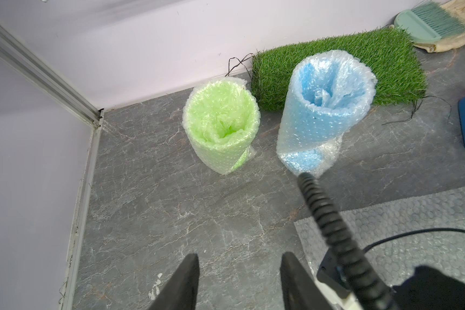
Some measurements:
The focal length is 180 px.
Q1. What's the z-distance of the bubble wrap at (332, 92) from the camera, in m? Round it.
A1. 0.23 metres

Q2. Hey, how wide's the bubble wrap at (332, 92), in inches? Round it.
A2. 3 inches

